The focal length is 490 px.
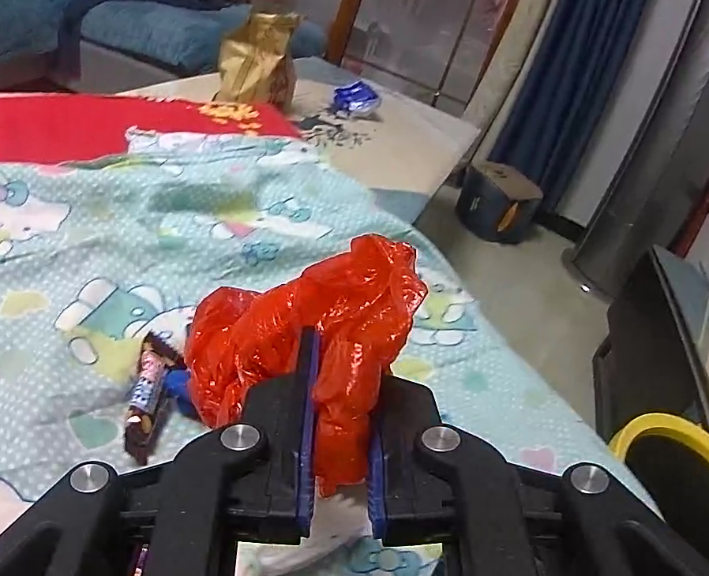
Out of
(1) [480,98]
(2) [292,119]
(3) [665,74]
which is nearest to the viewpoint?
(2) [292,119]

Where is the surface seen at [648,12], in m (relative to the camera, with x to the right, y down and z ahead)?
(1.308, -1.144, 1.570)

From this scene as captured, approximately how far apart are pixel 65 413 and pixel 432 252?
1.203ft

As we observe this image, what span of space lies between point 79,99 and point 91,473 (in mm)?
609

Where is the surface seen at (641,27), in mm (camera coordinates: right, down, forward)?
(1277, -1085, 1616)

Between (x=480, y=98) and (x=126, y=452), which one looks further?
(x=480, y=98)

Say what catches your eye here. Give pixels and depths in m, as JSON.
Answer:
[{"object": "yellow-rimmed bin", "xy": [682, 463], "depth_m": 0.490}, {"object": "crumpled red plastic bag", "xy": [319, 313], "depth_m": 0.107}, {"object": "blue wrapper", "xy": [357, 95], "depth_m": 1.275}, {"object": "candy bar wrapper", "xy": [148, 392], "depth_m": 0.245}, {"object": "gold bag", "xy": [256, 57], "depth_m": 0.935}]

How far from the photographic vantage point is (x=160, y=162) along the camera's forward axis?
17.74 inches

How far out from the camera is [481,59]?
2.153 metres

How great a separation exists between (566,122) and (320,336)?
209.4 centimetres

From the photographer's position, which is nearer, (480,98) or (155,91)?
(155,91)

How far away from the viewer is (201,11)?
1.735 m

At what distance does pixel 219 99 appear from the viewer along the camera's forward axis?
0.980 m

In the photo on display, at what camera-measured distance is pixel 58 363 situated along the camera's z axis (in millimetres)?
236

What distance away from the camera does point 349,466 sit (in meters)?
0.089

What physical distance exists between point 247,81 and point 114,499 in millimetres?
1029

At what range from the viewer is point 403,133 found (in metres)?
1.276

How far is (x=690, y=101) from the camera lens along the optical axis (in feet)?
4.530
